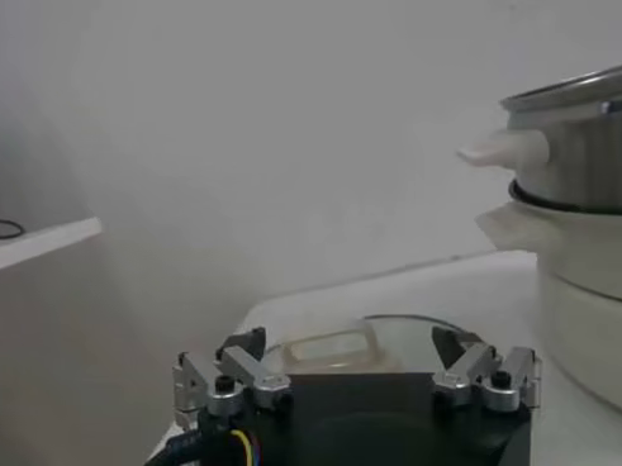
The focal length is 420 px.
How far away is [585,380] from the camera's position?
0.950 ft

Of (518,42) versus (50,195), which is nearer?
(518,42)

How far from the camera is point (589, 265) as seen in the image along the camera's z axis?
0.844 feet

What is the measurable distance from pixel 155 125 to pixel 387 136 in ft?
1.19

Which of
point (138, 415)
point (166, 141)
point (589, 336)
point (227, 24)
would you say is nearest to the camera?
point (589, 336)

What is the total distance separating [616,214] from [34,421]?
3.535 feet

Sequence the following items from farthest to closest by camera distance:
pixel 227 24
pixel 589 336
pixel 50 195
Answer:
pixel 50 195 > pixel 227 24 > pixel 589 336

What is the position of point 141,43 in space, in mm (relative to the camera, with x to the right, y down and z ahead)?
(-256, -285, 638)

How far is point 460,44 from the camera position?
55.3cm

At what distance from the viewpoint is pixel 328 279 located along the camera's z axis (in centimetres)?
67.9

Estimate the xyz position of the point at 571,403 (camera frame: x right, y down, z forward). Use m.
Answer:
(0.193, 0.126, 0.296)

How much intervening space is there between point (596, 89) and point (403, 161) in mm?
395

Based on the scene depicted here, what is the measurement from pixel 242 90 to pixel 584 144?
1.635ft

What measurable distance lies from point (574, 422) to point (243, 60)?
58.3cm

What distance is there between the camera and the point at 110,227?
2.390ft

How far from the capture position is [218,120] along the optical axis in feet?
2.12

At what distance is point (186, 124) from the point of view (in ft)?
2.15

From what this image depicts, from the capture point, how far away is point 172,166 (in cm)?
67.8

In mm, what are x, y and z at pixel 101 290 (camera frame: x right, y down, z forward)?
(-378, 104, 766)

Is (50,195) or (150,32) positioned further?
(50,195)

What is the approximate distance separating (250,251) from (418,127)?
1.075 ft

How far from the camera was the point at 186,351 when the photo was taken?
30.15 inches
